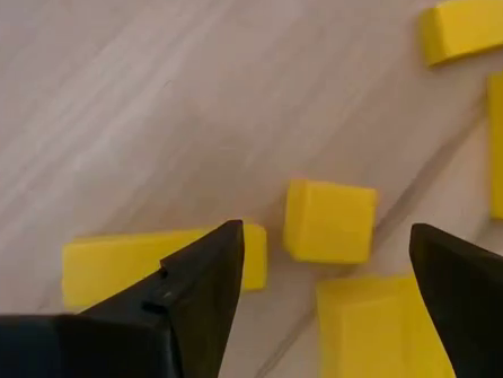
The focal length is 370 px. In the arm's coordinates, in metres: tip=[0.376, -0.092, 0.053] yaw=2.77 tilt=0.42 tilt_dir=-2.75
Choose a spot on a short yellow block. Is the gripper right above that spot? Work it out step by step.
Short yellow block: at (329, 220)
Going straight down, the gripper lands at: (295, 224)
Offset right in the picture ≈ 0.012 m
Offset up in the picture ≈ 0.002 m
Picture right, in the arm's axes = (cos(yaw), sin(yaw)) = (cos(2.77), sin(2.77)) = (-0.932, 0.363)
Picture up, in the arm's axes = (-sin(yaw), cos(yaw)) = (-0.363, -0.932)
Move = offset right · picture right + offset up · picture up = 0.012 · (-0.932, 0.363) + 0.002 · (-0.363, -0.932) = (-0.012, 0.002) m
Target = tip + move = (0.376, -0.092) + (-0.012, 0.002) = (0.364, -0.090) m
Distance to move = √((-0.012)² + 0.002²) = 0.012 m
Lined up (within 0.02 m)? 0.012 < 0.02, so yes
